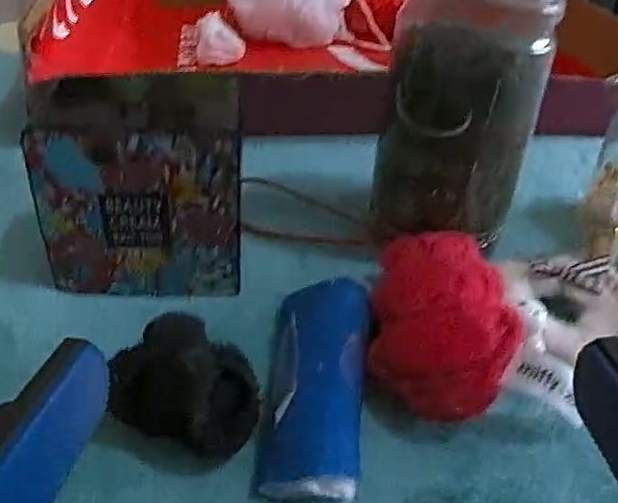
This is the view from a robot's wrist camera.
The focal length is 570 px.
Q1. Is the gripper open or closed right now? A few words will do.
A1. It's wide open

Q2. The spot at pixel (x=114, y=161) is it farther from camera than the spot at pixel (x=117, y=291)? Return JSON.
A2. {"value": false}

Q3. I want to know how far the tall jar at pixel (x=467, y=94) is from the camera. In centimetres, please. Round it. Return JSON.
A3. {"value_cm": 17}

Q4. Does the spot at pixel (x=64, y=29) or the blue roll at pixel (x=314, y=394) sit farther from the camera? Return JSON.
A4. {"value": "spot at pixel (x=64, y=29)"}

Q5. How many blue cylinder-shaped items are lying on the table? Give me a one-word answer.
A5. One

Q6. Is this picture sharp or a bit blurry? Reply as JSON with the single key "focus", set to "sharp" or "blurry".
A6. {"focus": "blurry"}

